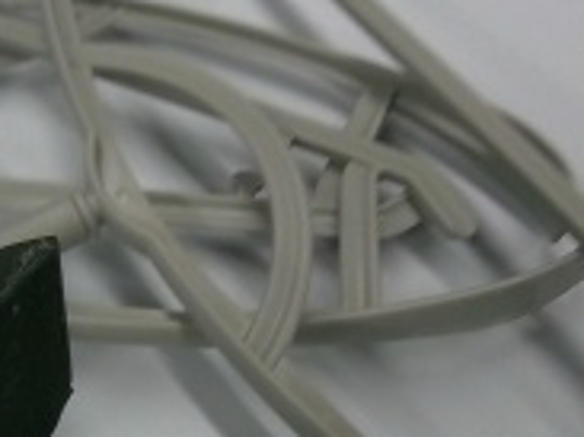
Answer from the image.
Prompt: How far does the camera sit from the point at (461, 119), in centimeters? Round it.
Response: 22 cm

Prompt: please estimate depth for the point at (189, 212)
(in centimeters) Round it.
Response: 21 cm

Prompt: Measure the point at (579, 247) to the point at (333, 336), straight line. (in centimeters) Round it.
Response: 8 cm

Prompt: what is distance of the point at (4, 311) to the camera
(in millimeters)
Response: 78 mm

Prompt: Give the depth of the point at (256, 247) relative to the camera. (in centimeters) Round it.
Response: 21 cm

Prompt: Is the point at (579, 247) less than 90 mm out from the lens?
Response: no

